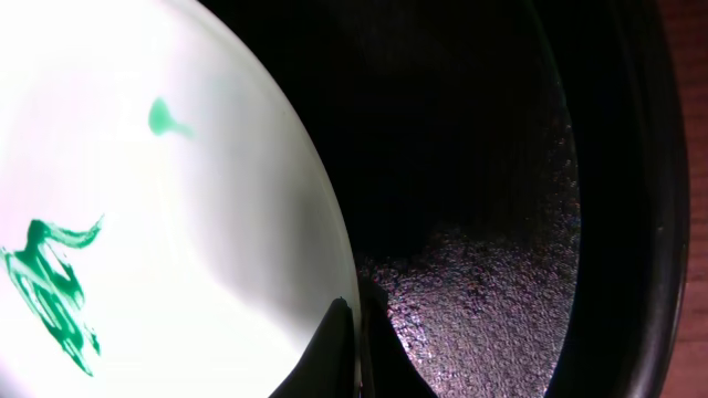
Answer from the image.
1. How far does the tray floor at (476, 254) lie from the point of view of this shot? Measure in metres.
0.121 m.
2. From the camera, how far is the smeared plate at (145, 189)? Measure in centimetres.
11.4 cm.
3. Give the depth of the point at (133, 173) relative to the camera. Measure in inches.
4.5 in.
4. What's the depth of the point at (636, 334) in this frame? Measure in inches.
4.2 in.
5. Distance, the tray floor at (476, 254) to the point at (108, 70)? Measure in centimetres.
13.0 cm.
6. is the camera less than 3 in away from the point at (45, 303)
No.
